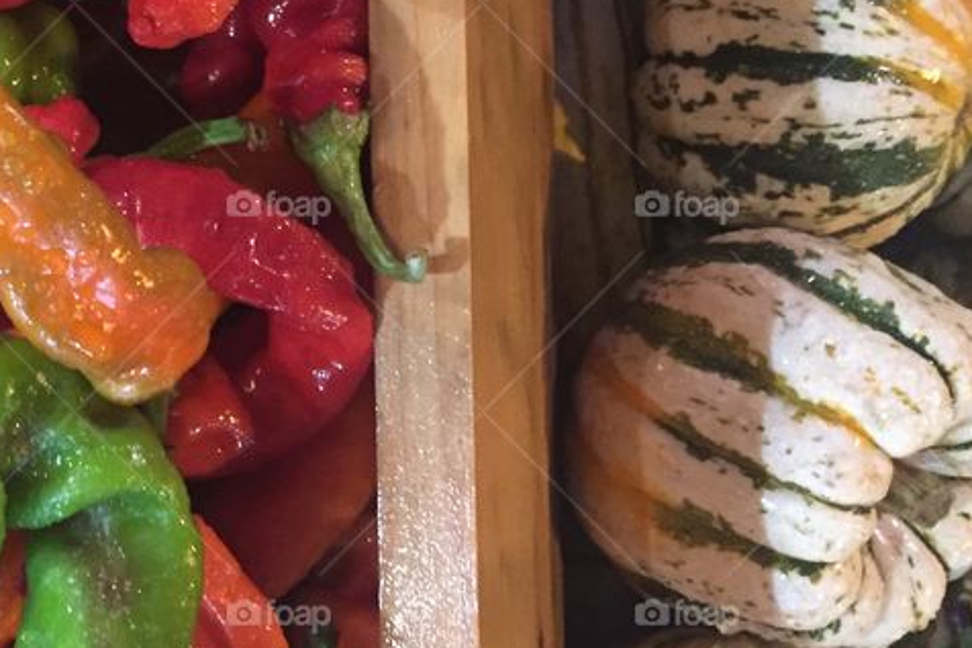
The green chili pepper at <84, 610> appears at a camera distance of 33.5 centimeters.
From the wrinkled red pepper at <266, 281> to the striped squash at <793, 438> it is 13.8 centimeters.
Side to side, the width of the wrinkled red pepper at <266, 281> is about 3.7 centimeters.
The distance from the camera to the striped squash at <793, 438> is 42.9 centimeters.
